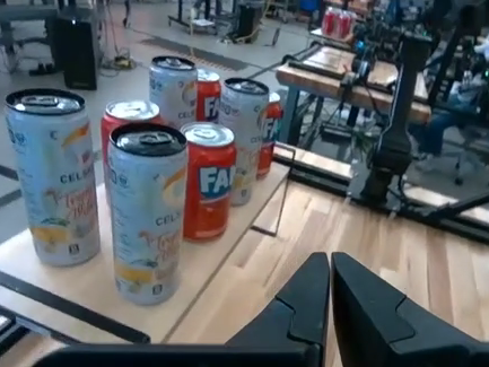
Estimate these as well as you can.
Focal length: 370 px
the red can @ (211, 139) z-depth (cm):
36.9
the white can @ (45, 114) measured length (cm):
15.9
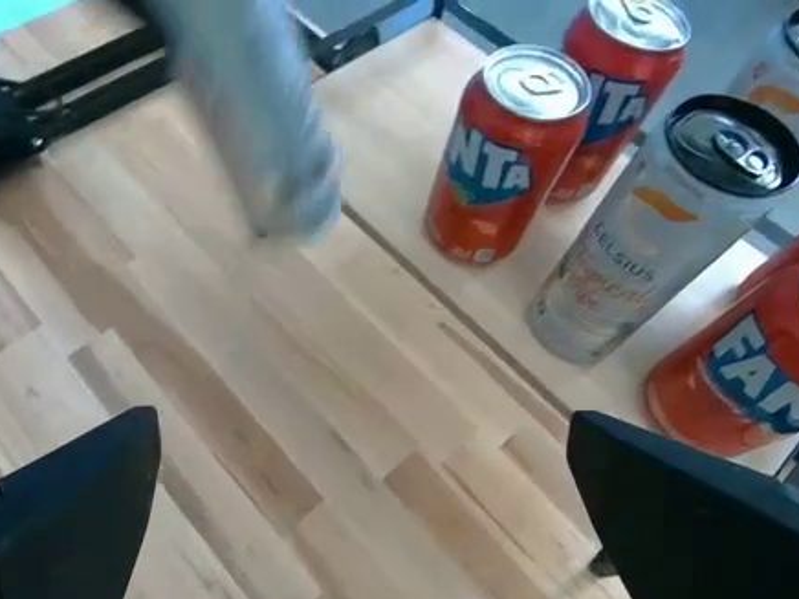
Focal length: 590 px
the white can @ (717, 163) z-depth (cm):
23.2
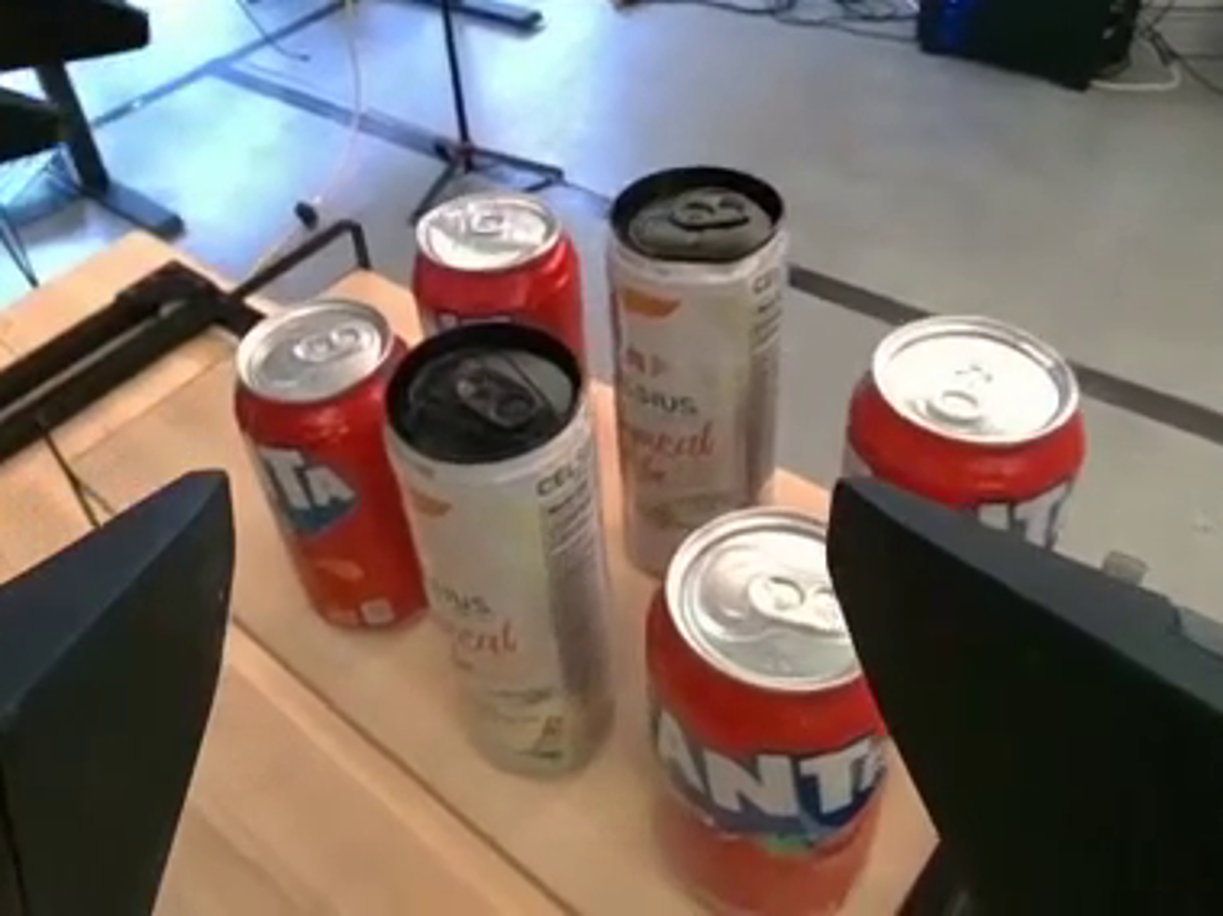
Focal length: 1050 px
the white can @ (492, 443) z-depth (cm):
26.5
